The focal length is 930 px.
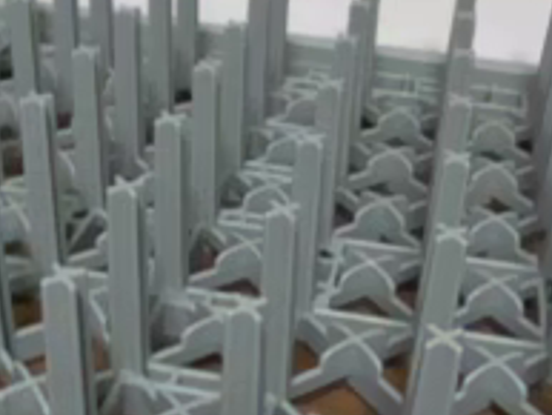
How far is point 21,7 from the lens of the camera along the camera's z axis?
0.555m

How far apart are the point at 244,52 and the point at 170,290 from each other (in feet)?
0.553

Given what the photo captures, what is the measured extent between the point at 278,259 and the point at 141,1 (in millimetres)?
352

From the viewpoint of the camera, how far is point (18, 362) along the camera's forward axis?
13.58 inches

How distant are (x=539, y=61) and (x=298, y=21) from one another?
155 millimetres

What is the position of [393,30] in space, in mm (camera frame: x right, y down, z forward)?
(75, -113, 598)

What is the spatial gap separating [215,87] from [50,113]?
3.54 inches

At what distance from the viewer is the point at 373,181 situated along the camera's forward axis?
0.477 metres

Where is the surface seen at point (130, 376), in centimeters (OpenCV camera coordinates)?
(-5.2, 6.0, 33.1)

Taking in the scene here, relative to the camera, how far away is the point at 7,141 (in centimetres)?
49.1

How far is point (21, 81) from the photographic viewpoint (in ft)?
1.759

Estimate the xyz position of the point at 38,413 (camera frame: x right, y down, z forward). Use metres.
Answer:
(-0.081, 0.071, 0.317)

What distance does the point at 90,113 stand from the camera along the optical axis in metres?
0.455

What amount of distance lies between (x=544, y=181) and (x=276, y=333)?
0.717 feet

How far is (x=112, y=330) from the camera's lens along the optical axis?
0.327m

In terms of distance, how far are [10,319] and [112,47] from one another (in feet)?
0.683

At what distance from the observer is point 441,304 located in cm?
30.5

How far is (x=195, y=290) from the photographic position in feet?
1.263
